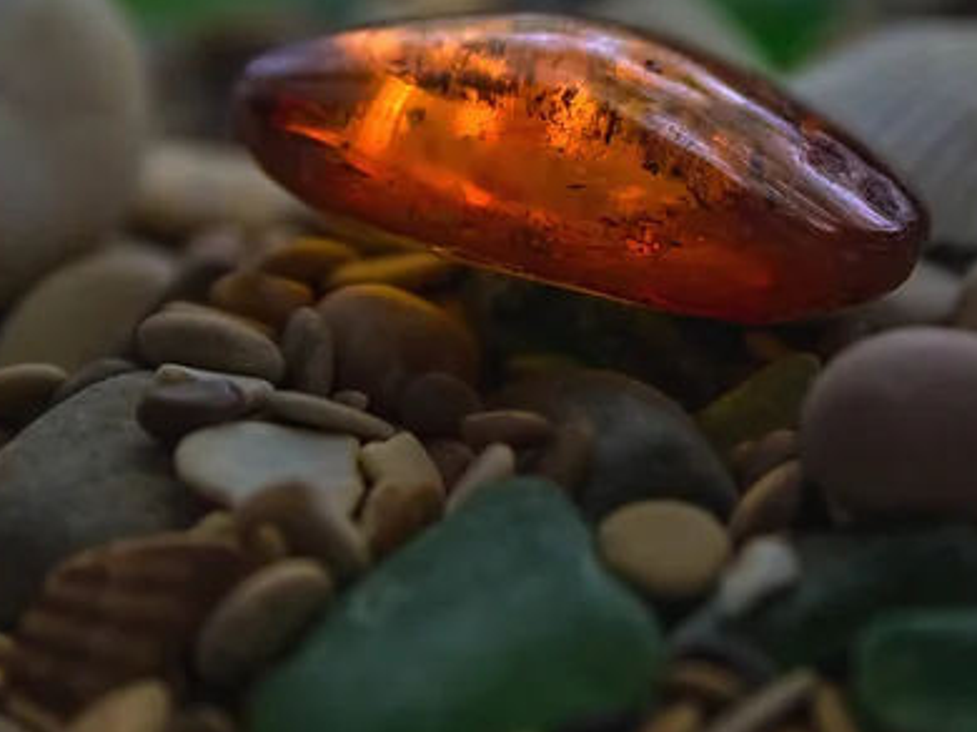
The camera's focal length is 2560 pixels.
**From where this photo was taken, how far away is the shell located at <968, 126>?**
161 millimetres

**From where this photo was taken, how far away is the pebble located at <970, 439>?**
115 millimetres

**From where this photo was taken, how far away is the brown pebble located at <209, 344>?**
129 millimetres

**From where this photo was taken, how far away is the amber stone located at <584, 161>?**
131 millimetres

